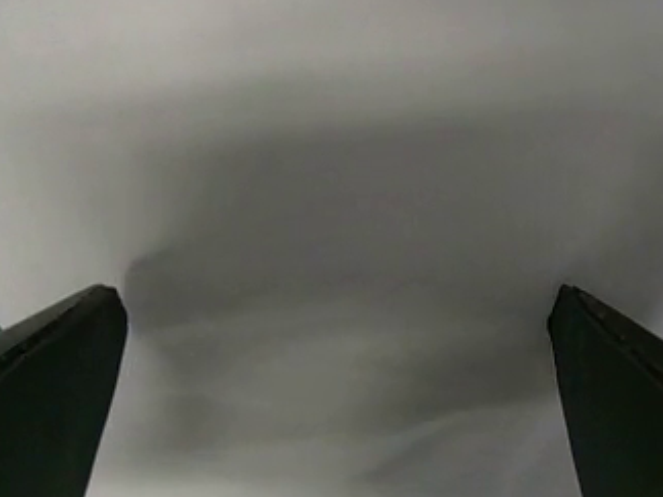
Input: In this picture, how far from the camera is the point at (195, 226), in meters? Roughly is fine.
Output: Around 0.15 meters.
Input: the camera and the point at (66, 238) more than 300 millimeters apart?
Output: Nope.
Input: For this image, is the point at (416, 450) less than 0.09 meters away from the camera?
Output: Nope.
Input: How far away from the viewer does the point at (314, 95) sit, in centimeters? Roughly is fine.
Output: 13 centimeters.
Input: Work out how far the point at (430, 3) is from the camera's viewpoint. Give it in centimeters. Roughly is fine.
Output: 12 centimeters.
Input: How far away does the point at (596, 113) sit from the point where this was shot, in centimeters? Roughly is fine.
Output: 13 centimeters, roughly.
